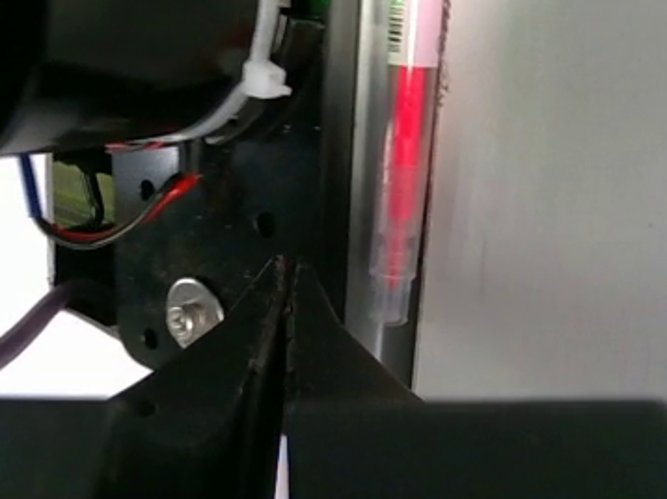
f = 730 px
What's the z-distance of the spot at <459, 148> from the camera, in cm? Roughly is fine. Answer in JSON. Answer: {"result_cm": 14}
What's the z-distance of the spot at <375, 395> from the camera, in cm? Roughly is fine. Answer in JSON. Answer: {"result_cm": 8}
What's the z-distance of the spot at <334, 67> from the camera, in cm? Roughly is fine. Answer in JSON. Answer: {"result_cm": 14}
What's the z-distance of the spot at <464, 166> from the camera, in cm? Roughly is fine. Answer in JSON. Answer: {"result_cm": 14}
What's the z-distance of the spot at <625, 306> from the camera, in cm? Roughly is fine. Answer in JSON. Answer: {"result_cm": 12}
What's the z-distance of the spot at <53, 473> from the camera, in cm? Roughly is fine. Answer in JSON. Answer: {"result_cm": 3}
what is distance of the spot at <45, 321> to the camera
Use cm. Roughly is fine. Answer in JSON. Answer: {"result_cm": 21}
